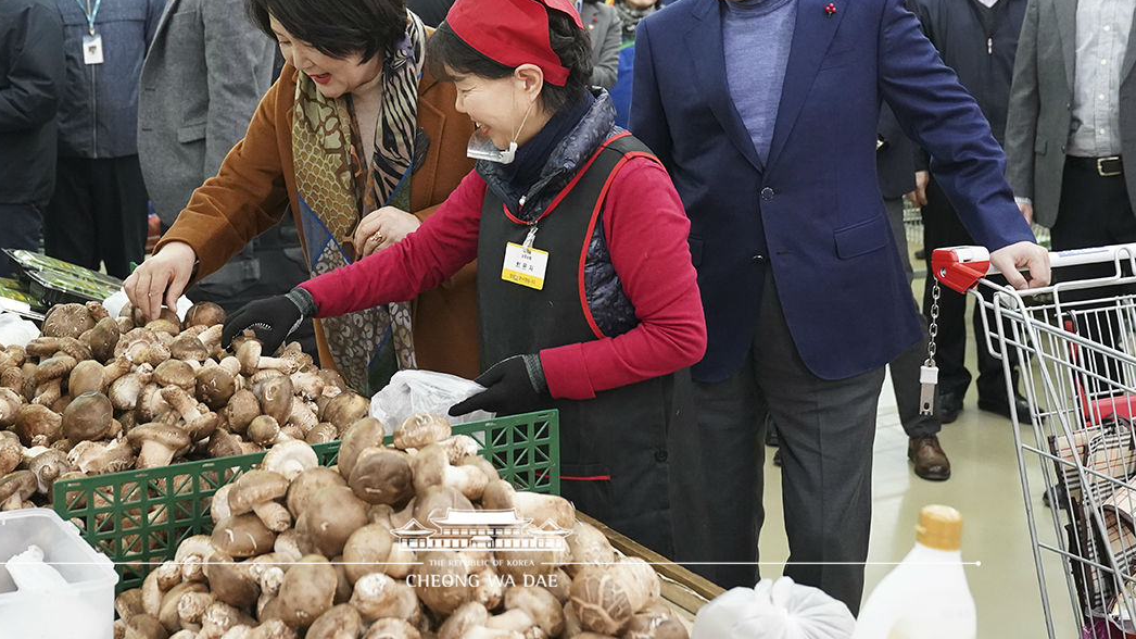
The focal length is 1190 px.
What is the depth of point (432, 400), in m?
1.771
